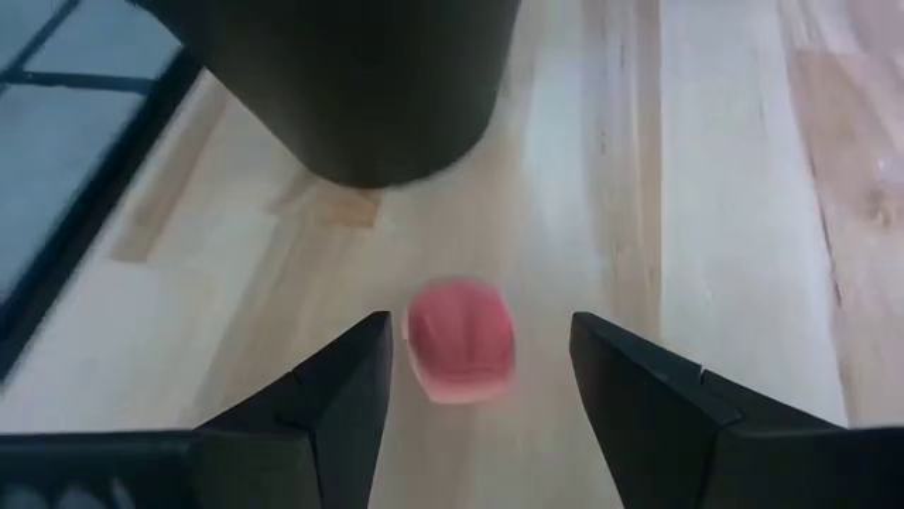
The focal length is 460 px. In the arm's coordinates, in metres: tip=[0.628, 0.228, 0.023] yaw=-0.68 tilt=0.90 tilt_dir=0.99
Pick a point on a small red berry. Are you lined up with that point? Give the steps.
Small red berry: at (462, 340)
Going straight down, the gripper lands at: (497, 343)
Gap right in the picture ~ -0.008 m
Gap up in the picture ~ 0.001 m
Picture right, in the arm's axes = (cos(yaw), sin(yaw)) = (cos(-0.68), sin(-0.68)) = (0.778, -0.629)
Picture up, in the arm's axes = (-sin(yaw), cos(yaw)) = (0.629, 0.778)
Move = gap right * picture right + gap up * picture up = -0.008 * (0.778, -0.629) + 0.001 * (0.629, 0.778) = (-0.006, 0.006) m
Target = tip + move = (0.628, 0.228) + (-0.006, 0.006) = (0.622, 0.234) m
Distance to move = sqrt((-0.006)**2 + 0.006**2) = 0.008 m
Lined up (within 0.02 m)? 0.008 < 0.02, so yes
